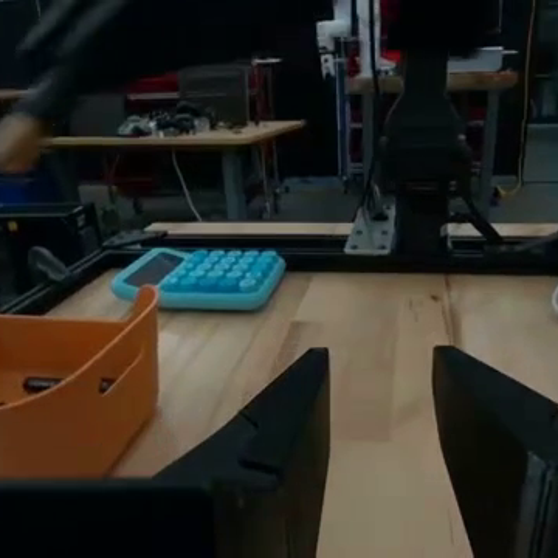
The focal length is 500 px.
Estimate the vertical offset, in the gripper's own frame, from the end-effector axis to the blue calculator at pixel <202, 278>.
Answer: Down 4.1 inches.
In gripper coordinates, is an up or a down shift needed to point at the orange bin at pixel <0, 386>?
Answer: Down.
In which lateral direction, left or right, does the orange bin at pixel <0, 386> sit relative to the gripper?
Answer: Left.
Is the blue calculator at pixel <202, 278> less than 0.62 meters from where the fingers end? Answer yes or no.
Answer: Yes.
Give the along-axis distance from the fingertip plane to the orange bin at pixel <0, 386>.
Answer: 8.6 inches.
